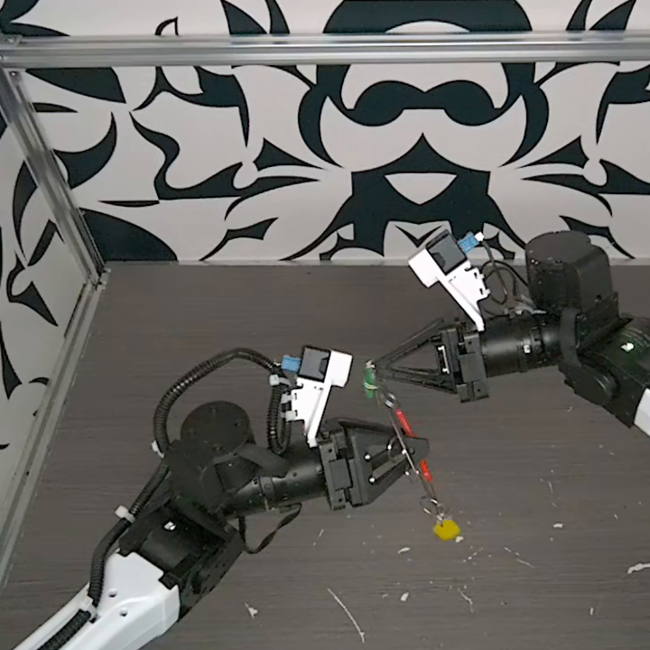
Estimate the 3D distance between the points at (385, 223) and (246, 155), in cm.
26.8
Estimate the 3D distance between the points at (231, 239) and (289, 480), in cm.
72.4
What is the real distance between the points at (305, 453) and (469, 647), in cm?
38.1
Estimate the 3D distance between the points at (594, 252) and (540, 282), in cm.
5.3
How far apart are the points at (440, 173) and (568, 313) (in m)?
0.625
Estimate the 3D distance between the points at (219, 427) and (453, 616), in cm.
45.6
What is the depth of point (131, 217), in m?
1.193
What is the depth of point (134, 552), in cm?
55.0
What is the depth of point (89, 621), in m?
0.494
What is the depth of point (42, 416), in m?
1.091
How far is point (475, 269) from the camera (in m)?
0.630
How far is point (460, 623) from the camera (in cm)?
85.1
